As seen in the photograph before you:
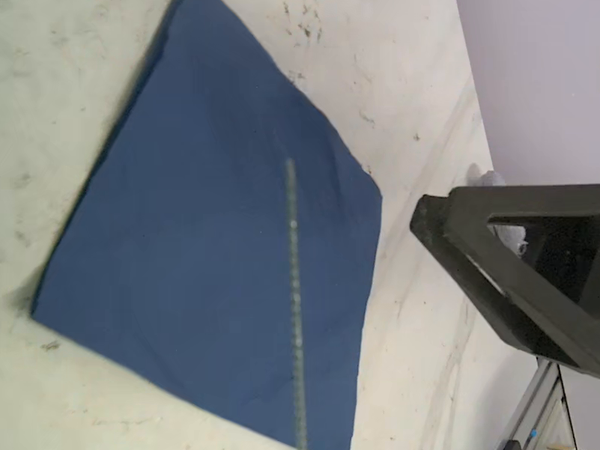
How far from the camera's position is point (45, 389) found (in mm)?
191

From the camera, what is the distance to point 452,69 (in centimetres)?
56.9

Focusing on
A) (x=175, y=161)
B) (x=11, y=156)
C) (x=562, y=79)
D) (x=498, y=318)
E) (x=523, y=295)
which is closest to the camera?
(x=523, y=295)

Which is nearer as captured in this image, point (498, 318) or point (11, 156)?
point (11, 156)

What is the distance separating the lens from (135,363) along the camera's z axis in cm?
21.5

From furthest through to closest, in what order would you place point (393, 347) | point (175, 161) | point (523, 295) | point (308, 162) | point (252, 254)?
point (393, 347), point (308, 162), point (252, 254), point (175, 161), point (523, 295)

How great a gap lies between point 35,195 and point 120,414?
9.0cm

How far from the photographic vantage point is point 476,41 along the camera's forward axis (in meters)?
0.657

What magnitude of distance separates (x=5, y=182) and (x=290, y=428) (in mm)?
180

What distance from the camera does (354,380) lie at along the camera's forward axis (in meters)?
0.325

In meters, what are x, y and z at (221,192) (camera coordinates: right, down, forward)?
(-0.042, -0.015, 0.273)

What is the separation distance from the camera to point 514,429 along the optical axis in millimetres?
540

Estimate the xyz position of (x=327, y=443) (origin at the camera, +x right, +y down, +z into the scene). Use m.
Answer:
(0.017, 0.123, 0.292)

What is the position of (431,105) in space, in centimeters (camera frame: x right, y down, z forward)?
(13.1, -10.8, 50.9)

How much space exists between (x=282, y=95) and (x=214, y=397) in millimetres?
177

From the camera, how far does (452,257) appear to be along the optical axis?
0.721 feet

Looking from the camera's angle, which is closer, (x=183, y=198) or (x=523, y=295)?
(x=523, y=295)

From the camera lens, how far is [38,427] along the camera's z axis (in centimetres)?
18.6

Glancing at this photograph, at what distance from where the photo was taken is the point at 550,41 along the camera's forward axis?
0.614 meters

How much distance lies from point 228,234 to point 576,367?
17.2 cm

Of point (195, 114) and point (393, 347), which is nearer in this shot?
point (195, 114)

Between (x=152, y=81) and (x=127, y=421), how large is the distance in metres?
0.146

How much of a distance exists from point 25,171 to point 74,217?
0.077 feet
